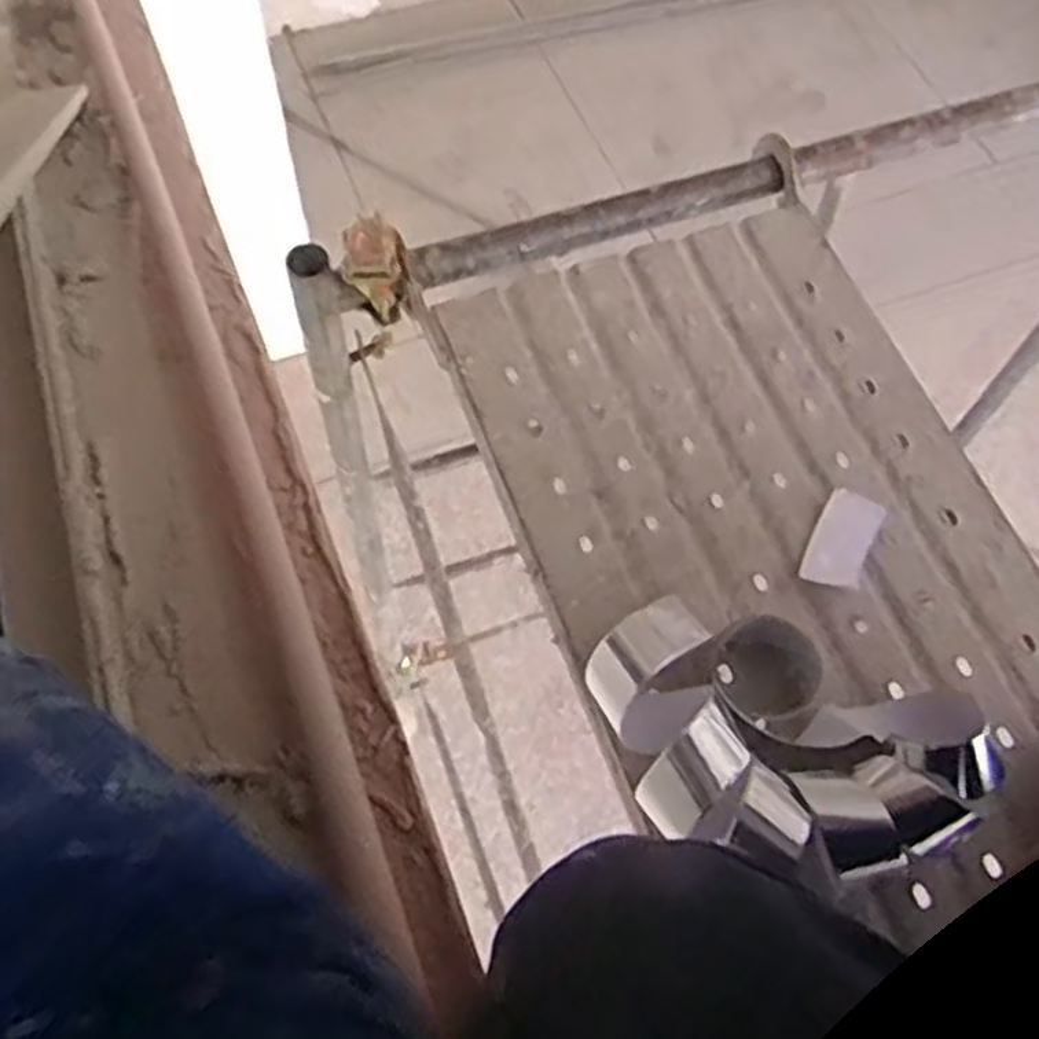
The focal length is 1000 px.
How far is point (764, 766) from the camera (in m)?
0.691
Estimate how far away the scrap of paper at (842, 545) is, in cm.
83.1
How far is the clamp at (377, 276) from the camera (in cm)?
93.8
